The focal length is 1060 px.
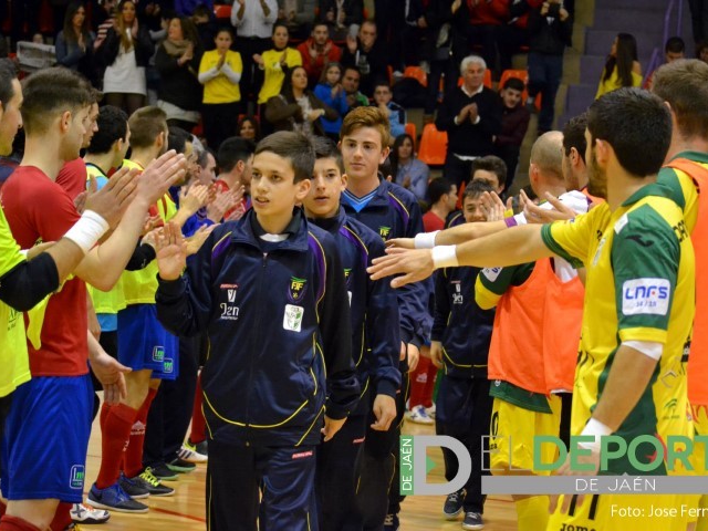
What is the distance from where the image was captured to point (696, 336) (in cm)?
425

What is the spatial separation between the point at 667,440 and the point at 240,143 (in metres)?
6.21

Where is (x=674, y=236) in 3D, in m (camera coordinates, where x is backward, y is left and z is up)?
(-3.42, -1.04, 0.10)

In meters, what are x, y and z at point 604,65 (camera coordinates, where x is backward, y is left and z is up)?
(-15.60, -3.72, 2.96)

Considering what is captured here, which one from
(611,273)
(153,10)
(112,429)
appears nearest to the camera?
(611,273)

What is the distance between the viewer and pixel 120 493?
7129mm

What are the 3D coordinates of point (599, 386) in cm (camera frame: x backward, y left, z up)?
(-352, -82, -40)

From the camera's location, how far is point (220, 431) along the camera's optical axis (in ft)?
14.7

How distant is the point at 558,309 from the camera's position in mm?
5520

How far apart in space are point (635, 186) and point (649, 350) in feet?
2.00

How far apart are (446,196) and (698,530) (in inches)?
269

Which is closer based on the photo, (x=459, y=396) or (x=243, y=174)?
(x=459, y=396)

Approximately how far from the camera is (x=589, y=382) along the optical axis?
3.60 metres

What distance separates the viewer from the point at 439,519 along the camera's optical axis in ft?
24.0

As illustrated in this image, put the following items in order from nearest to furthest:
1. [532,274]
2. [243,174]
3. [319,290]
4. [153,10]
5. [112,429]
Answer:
[319,290] < [532,274] < [112,429] < [243,174] < [153,10]

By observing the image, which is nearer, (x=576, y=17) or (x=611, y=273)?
(x=611, y=273)

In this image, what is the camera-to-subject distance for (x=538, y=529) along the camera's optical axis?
556 centimetres

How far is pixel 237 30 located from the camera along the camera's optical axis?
51.0ft

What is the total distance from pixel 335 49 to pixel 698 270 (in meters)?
11.9

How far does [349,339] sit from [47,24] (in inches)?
534

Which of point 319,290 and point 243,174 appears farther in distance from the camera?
point 243,174

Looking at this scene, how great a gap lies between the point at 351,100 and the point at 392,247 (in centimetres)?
1067

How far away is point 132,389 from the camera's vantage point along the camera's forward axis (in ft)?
23.4
